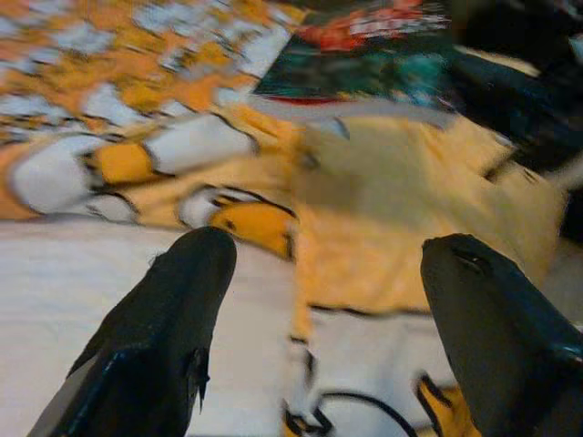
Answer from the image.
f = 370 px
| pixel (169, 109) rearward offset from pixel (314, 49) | 26.1 cm |
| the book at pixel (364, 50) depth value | 27.3 cm |
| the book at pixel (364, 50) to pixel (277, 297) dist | 22.5 cm |
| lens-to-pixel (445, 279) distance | 9.0 cm |
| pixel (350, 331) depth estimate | 31.0 cm |
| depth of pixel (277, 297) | 35.3 cm |
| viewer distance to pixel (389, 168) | 45.9 cm |
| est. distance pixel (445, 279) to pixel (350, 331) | 23.4 cm |
